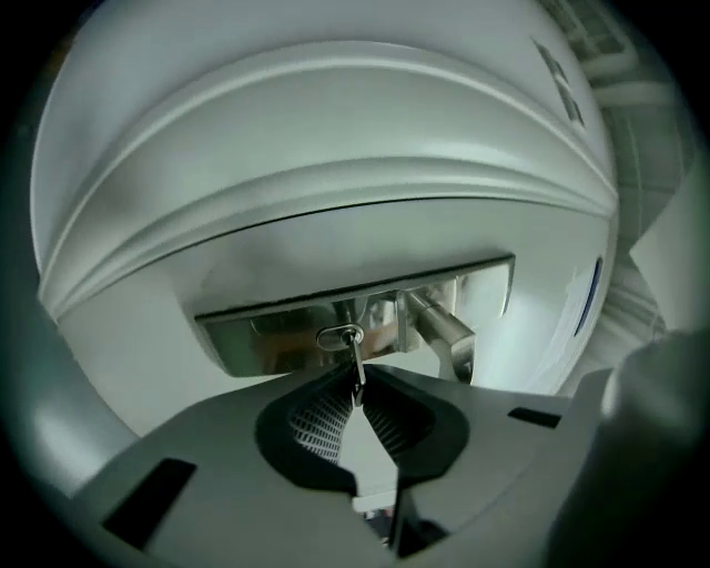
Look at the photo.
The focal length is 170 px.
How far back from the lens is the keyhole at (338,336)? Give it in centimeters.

approximately 12.6 centimeters

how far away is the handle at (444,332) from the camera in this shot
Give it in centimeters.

approximately 10.9 centimeters

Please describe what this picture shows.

A wide-angle view shows a gripper in front of a pale, curved panel fitted with a shiny metal plate that bears a lock and a cylindrical lever handle.

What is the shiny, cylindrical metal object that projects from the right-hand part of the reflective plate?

A lever handle

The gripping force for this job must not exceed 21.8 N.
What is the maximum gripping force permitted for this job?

The maximum permitted gripping force is 21.8 N.

